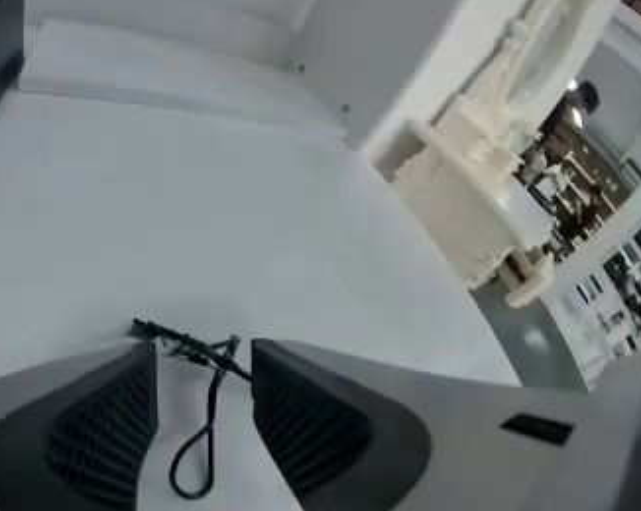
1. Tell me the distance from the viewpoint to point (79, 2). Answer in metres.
0.198 meters.
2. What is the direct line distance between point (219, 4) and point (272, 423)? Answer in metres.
0.484 meters.
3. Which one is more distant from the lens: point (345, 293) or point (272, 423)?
Point (345, 293).
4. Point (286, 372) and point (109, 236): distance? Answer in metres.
0.115 meters.
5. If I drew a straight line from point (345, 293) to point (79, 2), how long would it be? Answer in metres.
0.451 meters.
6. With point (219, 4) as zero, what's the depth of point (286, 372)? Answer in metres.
-0.227 meters.
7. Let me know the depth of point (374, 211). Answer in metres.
0.325 meters.
